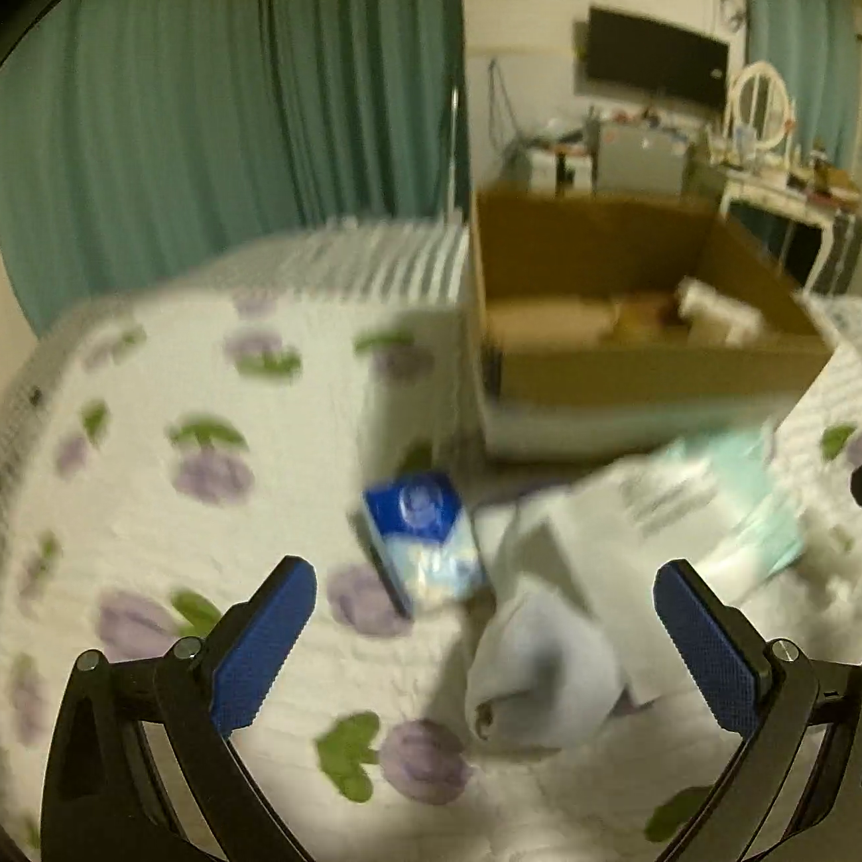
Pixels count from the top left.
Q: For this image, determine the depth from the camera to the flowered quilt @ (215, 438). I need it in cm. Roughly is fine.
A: 20 cm.
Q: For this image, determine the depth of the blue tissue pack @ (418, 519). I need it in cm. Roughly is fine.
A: 20 cm.
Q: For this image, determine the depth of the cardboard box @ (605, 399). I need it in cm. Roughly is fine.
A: 18 cm.
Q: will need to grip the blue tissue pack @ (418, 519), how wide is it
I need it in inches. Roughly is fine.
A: 2 in.
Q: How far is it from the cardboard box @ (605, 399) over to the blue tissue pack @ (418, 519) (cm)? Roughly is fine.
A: 11 cm.
